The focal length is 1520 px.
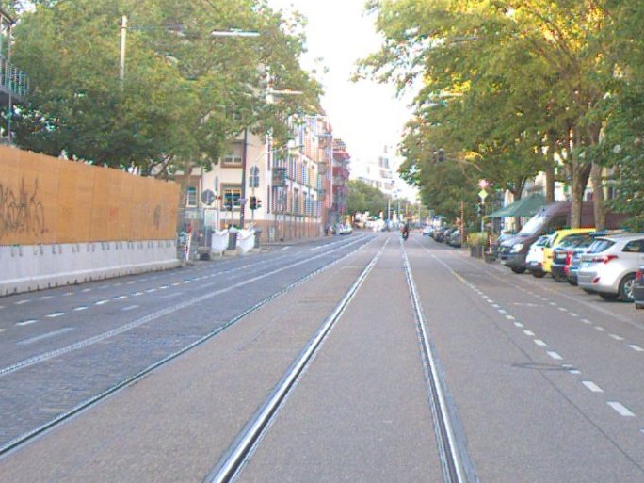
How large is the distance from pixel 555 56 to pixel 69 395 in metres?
35.8

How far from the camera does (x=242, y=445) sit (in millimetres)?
10970

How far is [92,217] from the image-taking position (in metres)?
41.9

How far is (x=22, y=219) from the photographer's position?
3420 cm

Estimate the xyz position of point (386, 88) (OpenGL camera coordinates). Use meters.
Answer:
(2.04, 4.64, -48.05)

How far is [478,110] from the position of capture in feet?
193

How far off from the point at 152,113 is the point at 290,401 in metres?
50.2

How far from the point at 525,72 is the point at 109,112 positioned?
23.7 meters

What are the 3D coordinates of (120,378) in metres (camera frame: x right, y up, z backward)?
(-2.08, -1.36, -16.03)

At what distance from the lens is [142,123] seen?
63.7 m

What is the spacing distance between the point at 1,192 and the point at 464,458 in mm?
23458

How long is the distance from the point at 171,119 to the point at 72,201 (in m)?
25.1

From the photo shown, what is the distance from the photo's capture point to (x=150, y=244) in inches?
2039

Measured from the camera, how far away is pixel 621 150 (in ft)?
120

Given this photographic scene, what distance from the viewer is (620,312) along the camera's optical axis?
30.8 metres

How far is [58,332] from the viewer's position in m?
22.8

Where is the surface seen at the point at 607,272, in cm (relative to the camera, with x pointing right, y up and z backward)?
(646, -67, -3403)
